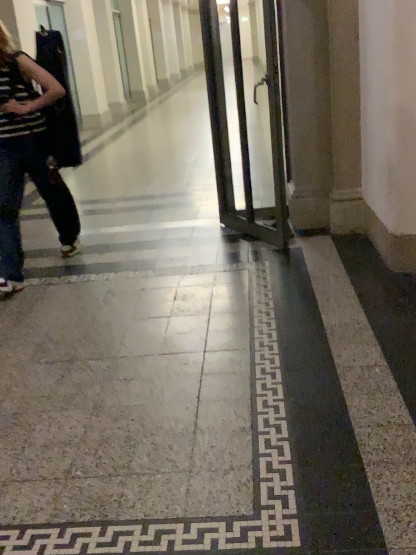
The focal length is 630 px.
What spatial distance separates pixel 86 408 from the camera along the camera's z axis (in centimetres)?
245

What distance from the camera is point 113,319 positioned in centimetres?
319

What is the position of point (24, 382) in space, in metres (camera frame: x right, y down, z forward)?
(-0.77, 0.44, 2.69)

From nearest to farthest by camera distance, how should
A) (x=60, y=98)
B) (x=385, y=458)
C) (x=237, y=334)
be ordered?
1. (x=385, y=458)
2. (x=237, y=334)
3. (x=60, y=98)

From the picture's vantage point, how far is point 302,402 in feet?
7.66

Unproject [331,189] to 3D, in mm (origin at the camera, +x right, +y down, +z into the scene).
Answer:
(820, -579, 4165)

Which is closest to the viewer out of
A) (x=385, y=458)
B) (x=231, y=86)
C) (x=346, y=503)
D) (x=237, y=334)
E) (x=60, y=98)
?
(x=346, y=503)

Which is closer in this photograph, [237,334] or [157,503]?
[157,503]

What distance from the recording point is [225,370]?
8.56 ft

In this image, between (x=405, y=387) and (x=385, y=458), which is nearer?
(x=385, y=458)

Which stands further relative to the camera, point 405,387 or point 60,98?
point 60,98

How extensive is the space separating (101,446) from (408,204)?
6.63 ft

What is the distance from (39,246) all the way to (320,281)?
210cm

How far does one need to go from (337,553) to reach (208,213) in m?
3.34

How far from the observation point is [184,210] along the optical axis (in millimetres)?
4913

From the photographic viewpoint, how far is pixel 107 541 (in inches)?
69.9

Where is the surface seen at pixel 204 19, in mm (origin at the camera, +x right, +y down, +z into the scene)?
(-21, -1799, 4316)

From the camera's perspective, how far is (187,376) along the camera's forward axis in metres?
2.59

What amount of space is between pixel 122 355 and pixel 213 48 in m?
2.48

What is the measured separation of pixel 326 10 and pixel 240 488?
304 centimetres

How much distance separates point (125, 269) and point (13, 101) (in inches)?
47.6

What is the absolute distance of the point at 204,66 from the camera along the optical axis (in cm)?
437

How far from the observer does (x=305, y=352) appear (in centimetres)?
268
